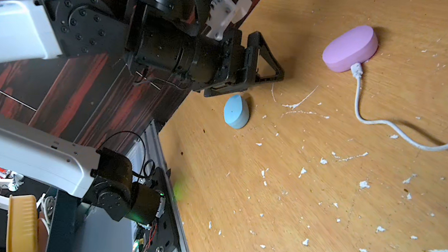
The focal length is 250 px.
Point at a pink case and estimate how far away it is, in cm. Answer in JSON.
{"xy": [352, 49], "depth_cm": 29.9}
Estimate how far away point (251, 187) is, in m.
0.349
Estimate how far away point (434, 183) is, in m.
0.206
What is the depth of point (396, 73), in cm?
27.2
